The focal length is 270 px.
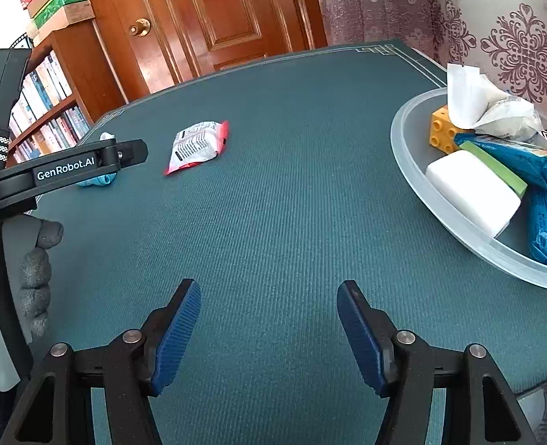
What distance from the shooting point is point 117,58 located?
2.497ft

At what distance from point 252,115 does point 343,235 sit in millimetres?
215

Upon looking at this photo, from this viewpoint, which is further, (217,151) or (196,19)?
(196,19)

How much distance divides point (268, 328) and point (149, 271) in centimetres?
10.7

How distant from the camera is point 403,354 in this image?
0.068 meters

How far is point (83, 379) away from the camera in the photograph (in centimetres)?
5.8

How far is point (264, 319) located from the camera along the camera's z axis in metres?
0.145

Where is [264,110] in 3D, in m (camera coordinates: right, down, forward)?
(-0.011, -0.142, 0.316)

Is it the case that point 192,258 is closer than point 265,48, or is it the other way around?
point 192,258

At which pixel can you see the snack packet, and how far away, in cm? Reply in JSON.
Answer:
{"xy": [197, 145], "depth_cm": 25.3}

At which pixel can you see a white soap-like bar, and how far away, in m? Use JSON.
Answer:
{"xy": [470, 189], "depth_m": 0.125}

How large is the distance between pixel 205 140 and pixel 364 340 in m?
0.231

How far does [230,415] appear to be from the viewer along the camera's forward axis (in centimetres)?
11.0

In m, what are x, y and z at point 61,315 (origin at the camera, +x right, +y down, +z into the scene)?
(-0.194, 0.088, 0.176)

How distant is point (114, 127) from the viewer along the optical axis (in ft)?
1.525

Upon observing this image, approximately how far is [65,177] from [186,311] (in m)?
0.098

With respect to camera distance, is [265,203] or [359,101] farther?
[359,101]

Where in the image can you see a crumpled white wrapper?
(487,105)

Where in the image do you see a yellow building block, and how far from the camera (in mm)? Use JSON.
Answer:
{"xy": [442, 132], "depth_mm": 180}

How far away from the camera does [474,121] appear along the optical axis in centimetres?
14.6

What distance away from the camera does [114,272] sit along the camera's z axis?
19.6 centimetres
